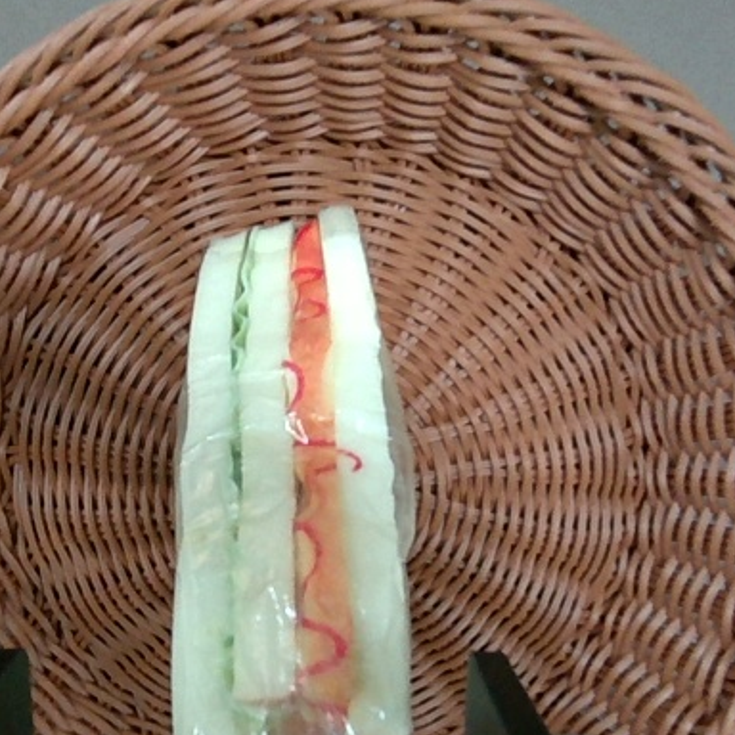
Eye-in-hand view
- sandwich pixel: (288, 531)
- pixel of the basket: (611, 339)
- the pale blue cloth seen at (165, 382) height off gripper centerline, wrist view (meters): Not found.
